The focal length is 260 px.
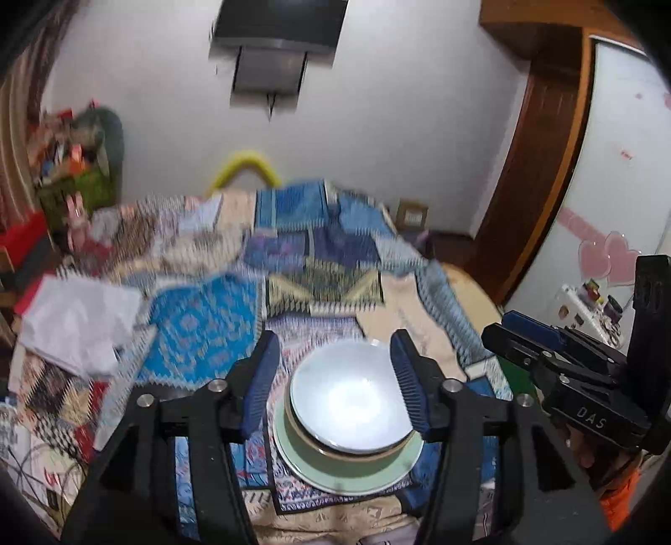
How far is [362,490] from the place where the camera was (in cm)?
20.8

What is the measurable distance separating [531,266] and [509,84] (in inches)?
67.75

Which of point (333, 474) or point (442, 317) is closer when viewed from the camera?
point (333, 474)

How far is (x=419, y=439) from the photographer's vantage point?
0.27 meters

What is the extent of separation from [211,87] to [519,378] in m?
1.85

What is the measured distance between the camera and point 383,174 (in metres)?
1.78

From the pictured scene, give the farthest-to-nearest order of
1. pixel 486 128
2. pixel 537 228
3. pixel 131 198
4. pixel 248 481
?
pixel 486 128 → pixel 131 198 → pixel 537 228 → pixel 248 481

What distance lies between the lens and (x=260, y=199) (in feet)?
2.98

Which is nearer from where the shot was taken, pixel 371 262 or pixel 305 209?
pixel 371 262

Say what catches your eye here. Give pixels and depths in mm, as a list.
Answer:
- white bowl [350,400]: 282 mm
- green plate [348,472]: 231 mm

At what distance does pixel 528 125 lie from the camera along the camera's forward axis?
1.52 m

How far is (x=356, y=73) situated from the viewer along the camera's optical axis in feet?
4.18

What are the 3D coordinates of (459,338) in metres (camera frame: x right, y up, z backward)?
(0.242, -0.134, -0.457)

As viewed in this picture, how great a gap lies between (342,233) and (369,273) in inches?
9.85

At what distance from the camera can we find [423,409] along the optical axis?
77mm

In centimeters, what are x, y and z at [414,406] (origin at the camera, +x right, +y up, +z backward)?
(3.0, -5.2, -8.5)

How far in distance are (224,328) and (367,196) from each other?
788 millimetres

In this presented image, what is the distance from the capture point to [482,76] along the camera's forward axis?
1386 millimetres
